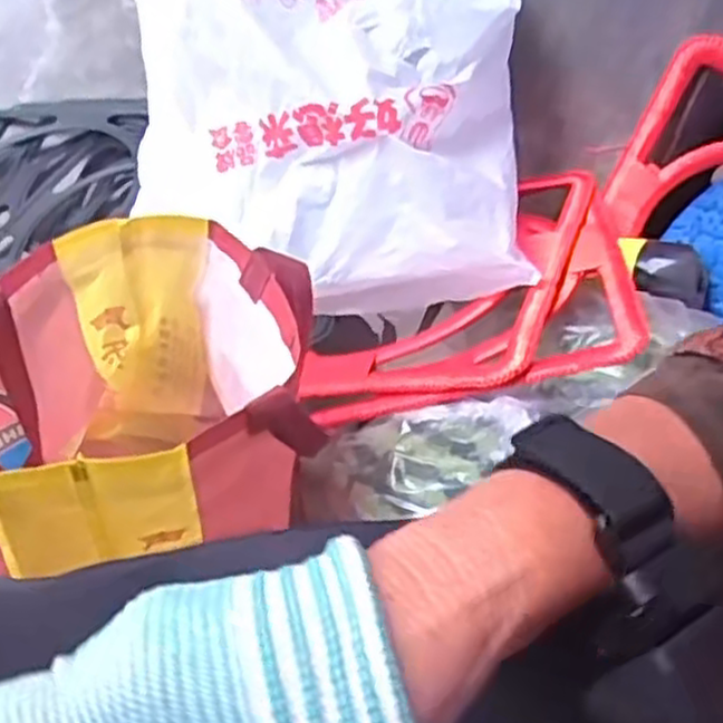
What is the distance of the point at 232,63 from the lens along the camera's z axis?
2.285 ft

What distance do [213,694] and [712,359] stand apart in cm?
19.3

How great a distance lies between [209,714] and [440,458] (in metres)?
0.43

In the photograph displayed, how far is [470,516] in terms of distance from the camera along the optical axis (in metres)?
0.25

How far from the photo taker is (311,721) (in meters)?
0.20

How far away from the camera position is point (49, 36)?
1.17 m

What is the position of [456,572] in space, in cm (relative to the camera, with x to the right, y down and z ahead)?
(2.5, 5.6, 23.0)

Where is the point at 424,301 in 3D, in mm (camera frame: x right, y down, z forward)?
(52, -50, 720)

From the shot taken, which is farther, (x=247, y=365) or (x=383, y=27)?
(x=383, y=27)

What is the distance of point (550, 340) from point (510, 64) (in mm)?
264

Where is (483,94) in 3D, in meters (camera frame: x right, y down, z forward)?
(0.108, -0.238, 0.769)

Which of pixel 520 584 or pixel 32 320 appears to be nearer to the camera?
pixel 520 584

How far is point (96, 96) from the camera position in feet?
3.60

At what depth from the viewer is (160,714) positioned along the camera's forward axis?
202mm

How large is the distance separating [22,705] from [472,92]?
0.66 m

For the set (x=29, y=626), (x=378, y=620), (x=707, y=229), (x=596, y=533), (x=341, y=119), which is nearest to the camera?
(x=378, y=620)

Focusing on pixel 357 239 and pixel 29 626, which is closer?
pixel 29 626

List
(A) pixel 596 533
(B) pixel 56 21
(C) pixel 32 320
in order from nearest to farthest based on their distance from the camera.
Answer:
(A) pixel 596 533
(C) pixel 32 320
(B) pixel 56 21

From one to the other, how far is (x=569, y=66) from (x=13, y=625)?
2.219 feet

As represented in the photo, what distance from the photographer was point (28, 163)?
1.02m

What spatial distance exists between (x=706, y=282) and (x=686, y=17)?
0.720ft

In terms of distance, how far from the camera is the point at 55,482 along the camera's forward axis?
0.48 m

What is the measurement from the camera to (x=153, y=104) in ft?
2.44
